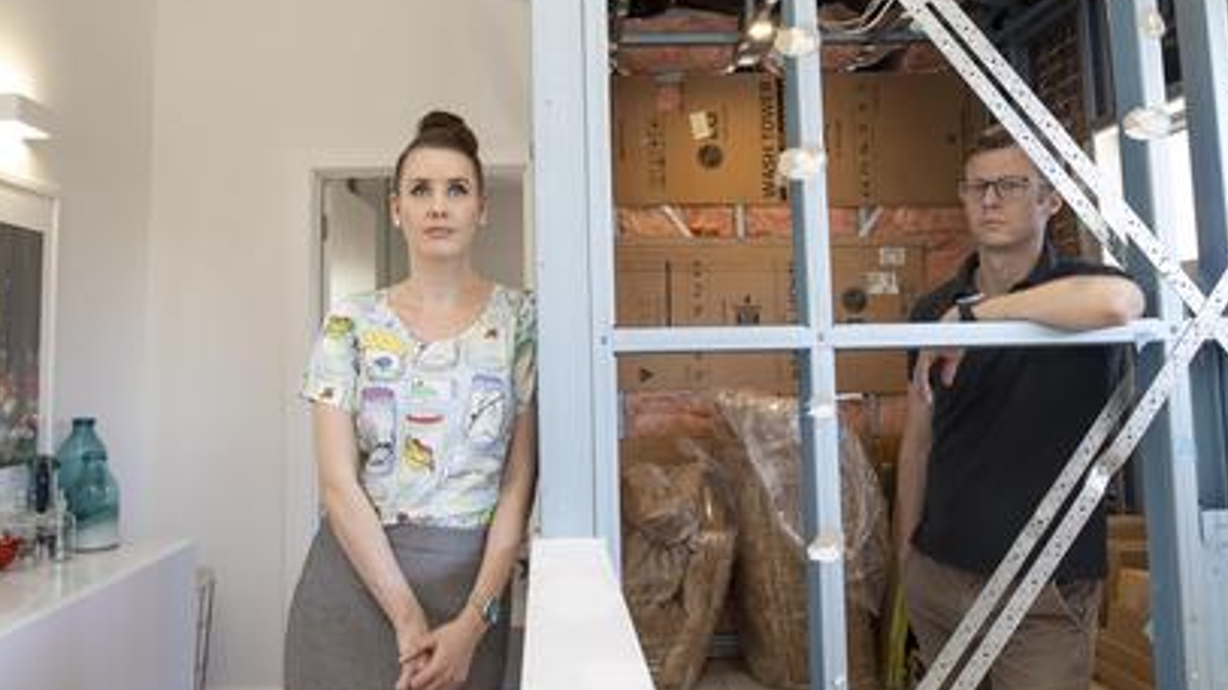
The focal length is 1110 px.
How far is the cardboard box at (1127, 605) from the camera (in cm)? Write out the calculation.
Edge pixels: (1142, 569), (1146, 641)
Actual size ≈ 17.8 cm
Size in pixels = √((1146 - 1142)² + (641 - 569)²) = 72 px
Depth = focal length · actual size / size in pixels = 1110 · 17.8 / 72 = 274.4 cm
